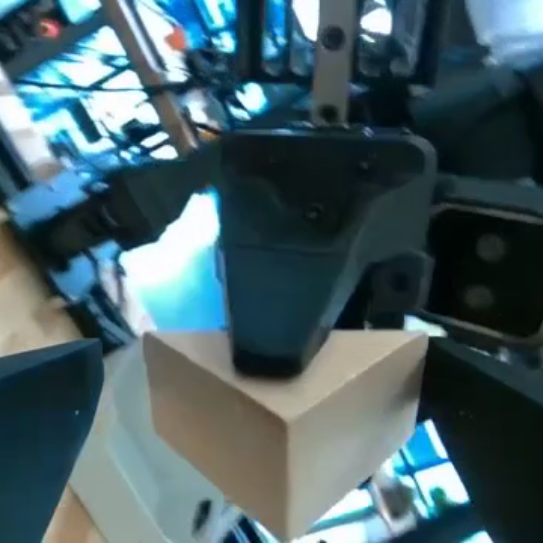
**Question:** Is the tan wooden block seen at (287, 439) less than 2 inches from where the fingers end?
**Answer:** yes

